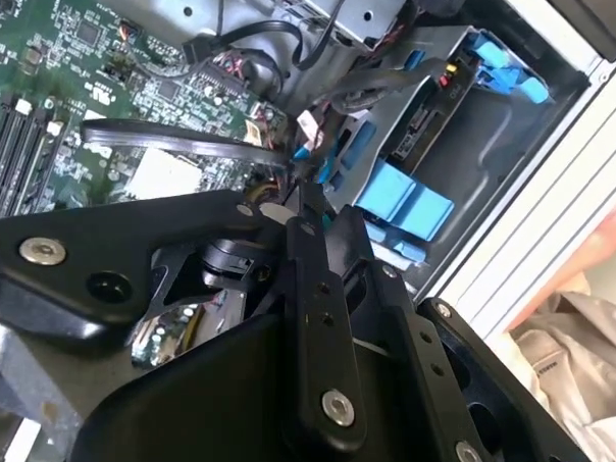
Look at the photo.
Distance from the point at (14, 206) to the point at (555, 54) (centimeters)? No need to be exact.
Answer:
35
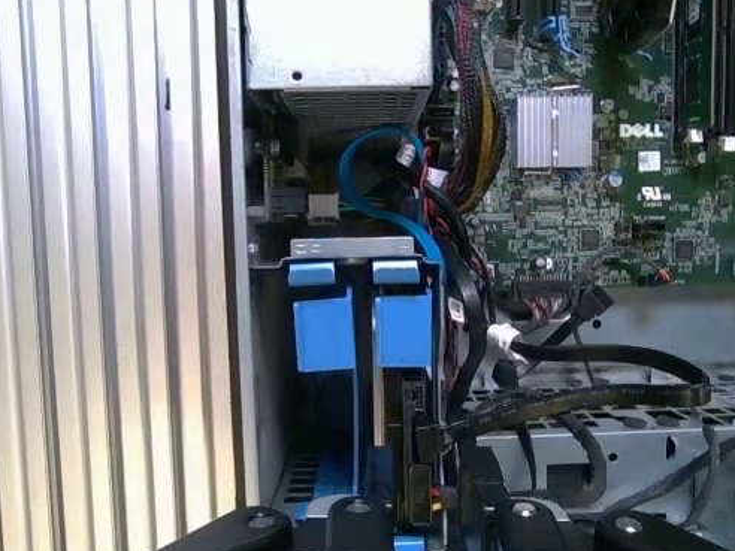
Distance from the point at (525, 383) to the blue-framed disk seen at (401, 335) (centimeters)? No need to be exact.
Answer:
18
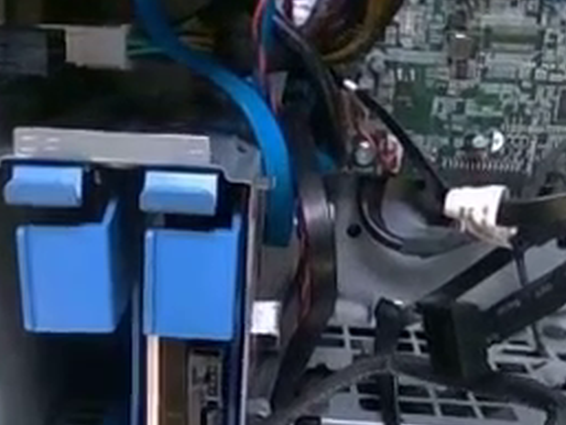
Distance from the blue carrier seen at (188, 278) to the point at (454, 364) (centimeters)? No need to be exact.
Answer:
7
